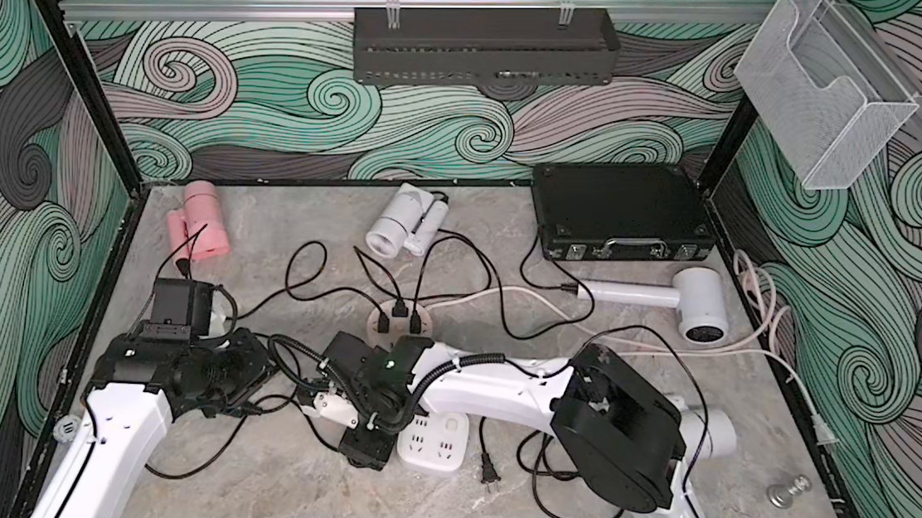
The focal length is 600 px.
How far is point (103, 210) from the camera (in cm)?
116.6
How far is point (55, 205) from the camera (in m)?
1.006
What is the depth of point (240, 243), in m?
1.142
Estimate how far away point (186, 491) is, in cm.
84.8
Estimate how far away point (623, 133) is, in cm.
119.2
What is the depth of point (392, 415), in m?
0.677
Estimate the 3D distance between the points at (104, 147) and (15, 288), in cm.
36.7
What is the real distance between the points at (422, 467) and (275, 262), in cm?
45.9
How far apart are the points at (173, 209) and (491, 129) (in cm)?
63.9
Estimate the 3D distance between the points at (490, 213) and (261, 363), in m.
0.626
